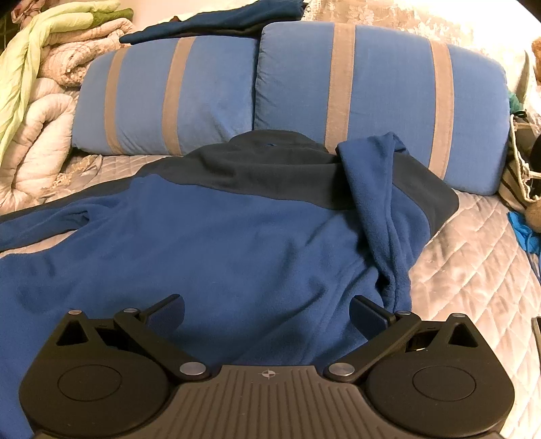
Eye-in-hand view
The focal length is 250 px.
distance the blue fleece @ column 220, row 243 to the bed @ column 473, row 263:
0.35 meters.
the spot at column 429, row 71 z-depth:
0.34 meters.
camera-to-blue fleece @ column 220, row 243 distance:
0.31 meters.
